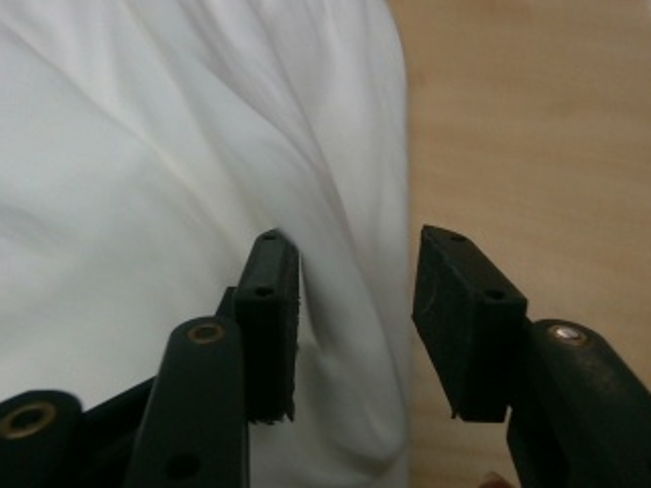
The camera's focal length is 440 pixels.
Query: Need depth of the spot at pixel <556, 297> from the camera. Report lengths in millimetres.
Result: 151 mm.
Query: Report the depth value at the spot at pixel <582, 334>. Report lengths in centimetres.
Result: 7.0 cm.
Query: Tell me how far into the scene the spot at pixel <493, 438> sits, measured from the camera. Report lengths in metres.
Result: 0.130 m.
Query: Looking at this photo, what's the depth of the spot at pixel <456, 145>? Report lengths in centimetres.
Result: 18.0 cm.
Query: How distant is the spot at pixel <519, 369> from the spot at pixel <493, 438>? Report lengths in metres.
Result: 0.069 m.
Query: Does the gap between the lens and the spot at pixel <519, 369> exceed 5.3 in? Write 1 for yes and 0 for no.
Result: 0
